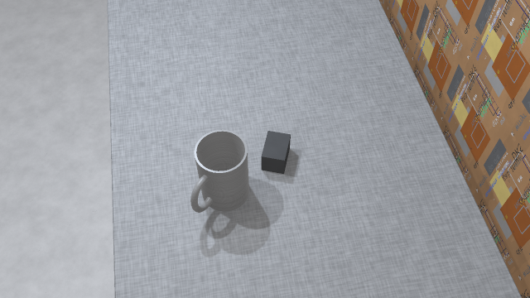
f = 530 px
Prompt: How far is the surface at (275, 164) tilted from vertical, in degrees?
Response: 0

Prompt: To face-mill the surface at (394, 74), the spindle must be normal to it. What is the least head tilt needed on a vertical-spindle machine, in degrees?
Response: 0

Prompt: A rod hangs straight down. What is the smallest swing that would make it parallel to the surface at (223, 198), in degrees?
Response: 0

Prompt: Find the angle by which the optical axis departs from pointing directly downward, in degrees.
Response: 35

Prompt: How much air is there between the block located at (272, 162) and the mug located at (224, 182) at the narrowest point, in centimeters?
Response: 3.0

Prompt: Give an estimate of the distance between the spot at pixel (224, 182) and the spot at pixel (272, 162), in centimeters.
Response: 11.4

